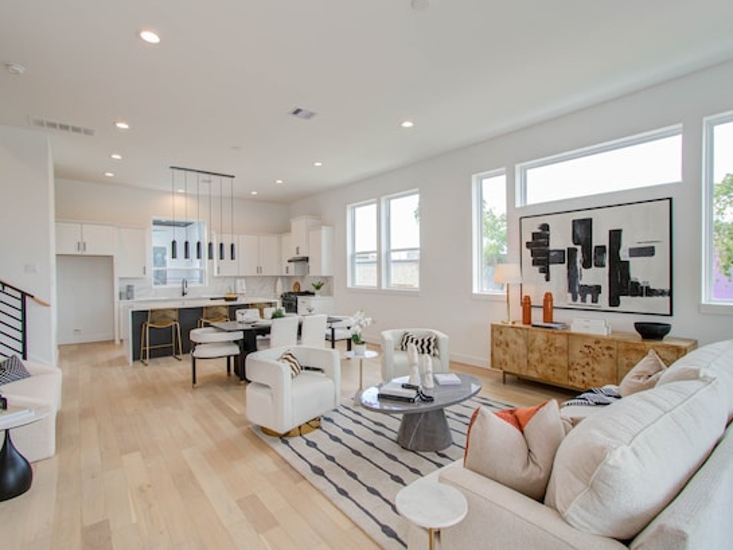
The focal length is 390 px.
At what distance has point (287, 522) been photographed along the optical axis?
2210 mm

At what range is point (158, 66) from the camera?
3316mm

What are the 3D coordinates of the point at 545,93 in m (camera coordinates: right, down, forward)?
(1.80, -1.82, 3.87)

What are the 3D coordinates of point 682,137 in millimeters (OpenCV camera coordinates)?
(2941, -1276, 3557)

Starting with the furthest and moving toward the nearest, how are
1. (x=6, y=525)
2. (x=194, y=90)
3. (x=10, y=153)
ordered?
1. (x=10, y=153)
2. (x=194, y=90)
3. (x=6, y=525)

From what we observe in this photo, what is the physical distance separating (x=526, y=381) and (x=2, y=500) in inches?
188

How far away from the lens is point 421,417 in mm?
3020

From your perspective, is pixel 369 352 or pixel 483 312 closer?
pixel 369 352

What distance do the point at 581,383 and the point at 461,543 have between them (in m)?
3.12

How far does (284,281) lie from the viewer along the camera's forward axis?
977cm

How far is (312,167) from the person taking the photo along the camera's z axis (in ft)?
21.6

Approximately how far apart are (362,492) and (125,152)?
5.63 meters

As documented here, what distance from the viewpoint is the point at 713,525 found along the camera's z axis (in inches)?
40.2

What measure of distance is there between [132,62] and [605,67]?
159 inches

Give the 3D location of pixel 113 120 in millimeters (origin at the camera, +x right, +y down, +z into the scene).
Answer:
(-2865, -1756, 4493)

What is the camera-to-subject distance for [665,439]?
4.00ft

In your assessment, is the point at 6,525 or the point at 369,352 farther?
the point at 369,352

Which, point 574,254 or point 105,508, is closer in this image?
point 105,508

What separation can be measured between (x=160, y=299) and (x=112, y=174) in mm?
2343

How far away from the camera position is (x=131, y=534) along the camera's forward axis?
214 cm

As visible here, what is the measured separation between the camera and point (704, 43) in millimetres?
3020

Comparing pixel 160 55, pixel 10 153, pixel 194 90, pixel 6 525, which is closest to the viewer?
pixel 6 525

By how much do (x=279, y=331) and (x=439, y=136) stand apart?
3204 mm
